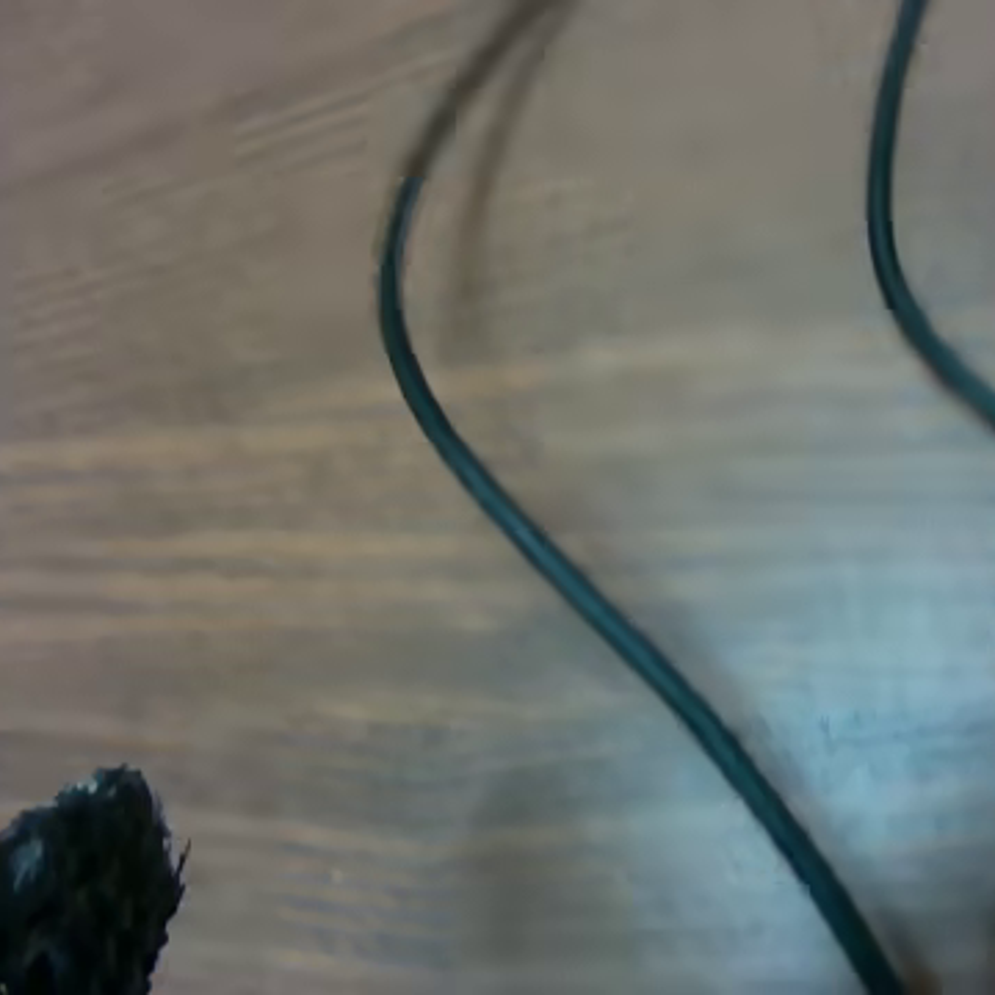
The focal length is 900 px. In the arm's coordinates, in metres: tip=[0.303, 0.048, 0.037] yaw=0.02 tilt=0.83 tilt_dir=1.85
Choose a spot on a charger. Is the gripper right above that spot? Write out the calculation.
Charger: at (576, 601)
Going straight down, the gripper lands at: (716, 829)
Offset right in the picture ≈ -0.024 m
Offset up in the picture ≈ 0.037 m
Picture right, in the arm's axes = (cos(yaw), sin(yaw)) = (cos(0.02), sin(0.02)) = (1.000, 0.020)
Picture up, in the arm's axes = (-sin(yaw), cos(yaw)) = (-0.020, 1.000)
Move = offset right × picture right + offset up × picture up = -0.024 × (1.000, 0.020) + 0.037 × (-0.020, 1.000) = (-0.025, 0.037) m
Goal = tip + move = (0.303, 0.048) + (-0.025, 0.037) = (0.278, 0.085) m
Length of the move = √((-0.025)² + 0.037²) = 0.045 m
Lined up (within 0.02 m)? 0.045 ≥ 0.02, so no
